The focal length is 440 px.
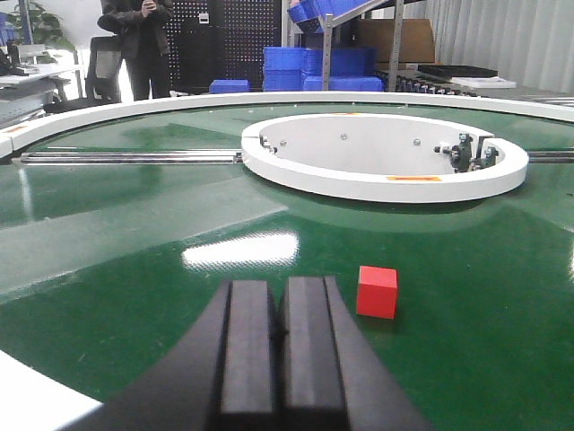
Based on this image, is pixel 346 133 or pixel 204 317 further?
pixel 346 133

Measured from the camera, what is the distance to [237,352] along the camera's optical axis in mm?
89

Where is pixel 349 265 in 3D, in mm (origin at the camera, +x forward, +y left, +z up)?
(518, -84, -81)

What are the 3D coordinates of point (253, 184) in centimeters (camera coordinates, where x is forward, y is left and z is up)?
(78.2, 4.2, 2.0)

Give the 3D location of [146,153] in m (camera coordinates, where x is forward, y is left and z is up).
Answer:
(0.968, 0.284, 0.093)

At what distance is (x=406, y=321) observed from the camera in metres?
0.415

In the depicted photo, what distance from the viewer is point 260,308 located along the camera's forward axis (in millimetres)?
102

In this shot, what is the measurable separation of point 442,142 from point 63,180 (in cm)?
86.7

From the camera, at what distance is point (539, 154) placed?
3.232 ft

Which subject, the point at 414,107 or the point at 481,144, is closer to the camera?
the point at 481,144

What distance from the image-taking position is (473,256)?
0.539 meters

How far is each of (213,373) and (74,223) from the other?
60.9 centimetres

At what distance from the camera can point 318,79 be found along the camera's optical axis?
2.647 metres

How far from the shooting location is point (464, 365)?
0.360 meters

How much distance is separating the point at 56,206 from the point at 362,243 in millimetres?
466

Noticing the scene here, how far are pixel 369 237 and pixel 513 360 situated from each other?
24.7 cm

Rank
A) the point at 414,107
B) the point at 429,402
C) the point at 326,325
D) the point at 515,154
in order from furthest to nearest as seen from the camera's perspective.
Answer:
1. the point at 414,107
2. the point at 515,154
3. the point at 429,402
4. the point at 326,325

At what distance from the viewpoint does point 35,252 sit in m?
0.540

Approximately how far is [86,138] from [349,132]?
0.701 meters

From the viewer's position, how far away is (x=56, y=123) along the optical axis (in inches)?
45.00

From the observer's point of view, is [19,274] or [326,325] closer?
[326,325]

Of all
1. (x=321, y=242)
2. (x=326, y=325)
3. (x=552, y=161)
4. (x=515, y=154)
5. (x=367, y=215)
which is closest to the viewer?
(x=326, y=325)

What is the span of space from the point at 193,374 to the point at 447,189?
0.669 metres
